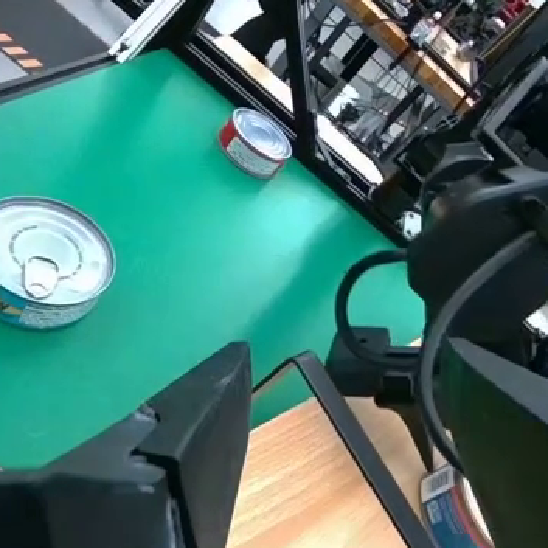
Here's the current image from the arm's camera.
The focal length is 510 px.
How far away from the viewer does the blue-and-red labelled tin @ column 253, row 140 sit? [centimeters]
I'd say 57.3 centimeters.

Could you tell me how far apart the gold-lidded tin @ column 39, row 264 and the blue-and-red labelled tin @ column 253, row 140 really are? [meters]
That's roughly 0.317 meters.

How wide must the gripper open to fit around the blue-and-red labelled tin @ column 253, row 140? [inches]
I'd say 3.0 inches.

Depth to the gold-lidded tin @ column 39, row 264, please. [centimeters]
About 31.8 centimeters from the camera.

